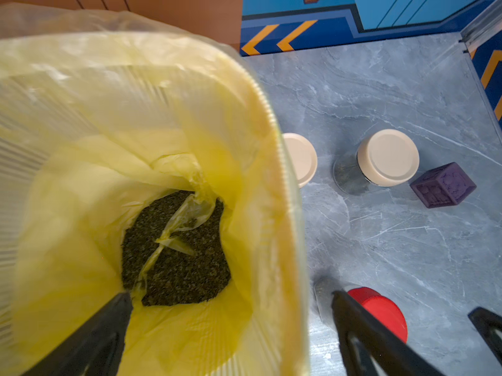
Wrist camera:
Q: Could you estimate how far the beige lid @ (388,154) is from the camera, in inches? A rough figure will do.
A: About 13 in
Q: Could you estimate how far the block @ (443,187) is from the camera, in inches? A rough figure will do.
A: About 15 in
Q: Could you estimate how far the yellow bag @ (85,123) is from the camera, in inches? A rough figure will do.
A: About 7 in
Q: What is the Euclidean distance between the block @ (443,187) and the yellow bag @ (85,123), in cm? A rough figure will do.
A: About 54 cm
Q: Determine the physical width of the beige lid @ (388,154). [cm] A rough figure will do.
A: About 9 cm
